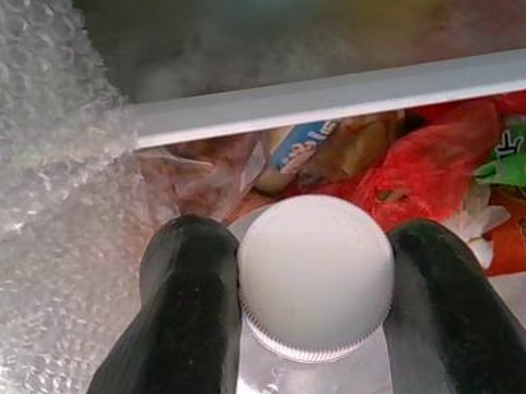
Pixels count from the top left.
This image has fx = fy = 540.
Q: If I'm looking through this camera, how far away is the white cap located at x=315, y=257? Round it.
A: I'd say 0.09 m.
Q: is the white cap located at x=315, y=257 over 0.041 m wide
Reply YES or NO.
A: NO
